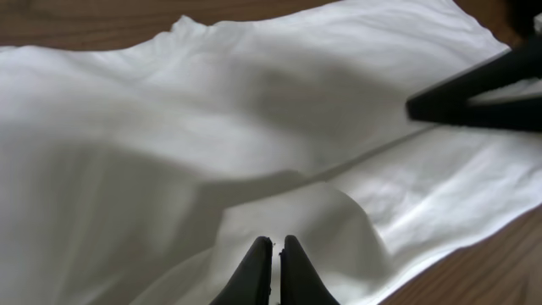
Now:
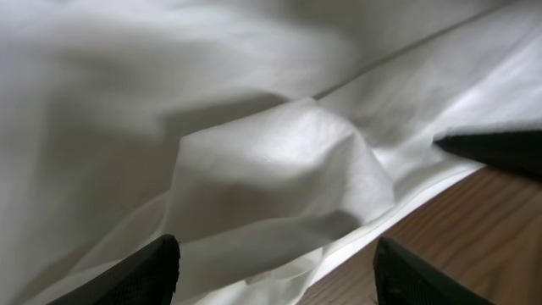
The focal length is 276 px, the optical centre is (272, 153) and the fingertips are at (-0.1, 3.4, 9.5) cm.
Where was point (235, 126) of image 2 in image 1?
[270, 202]
